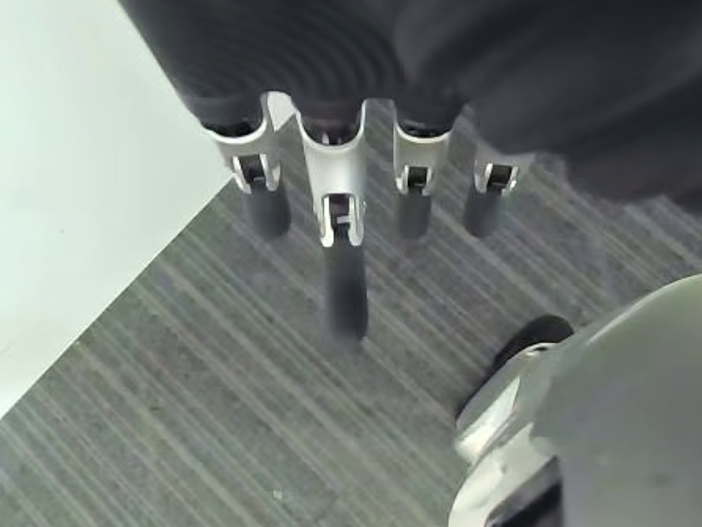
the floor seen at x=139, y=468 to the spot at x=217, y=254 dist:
28 centimeters
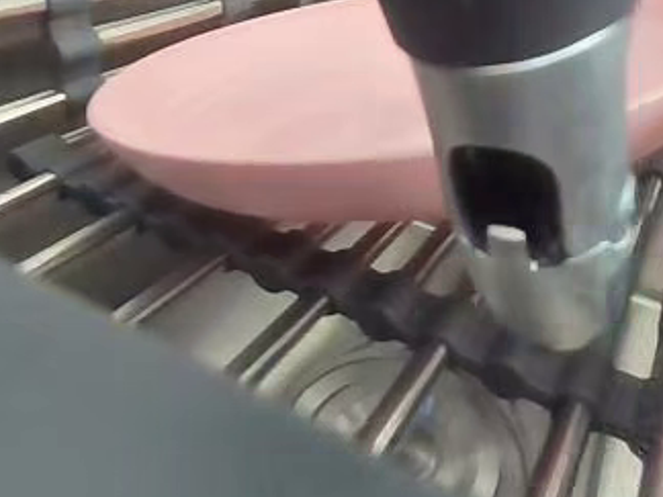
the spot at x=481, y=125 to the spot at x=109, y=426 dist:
5 centimeters
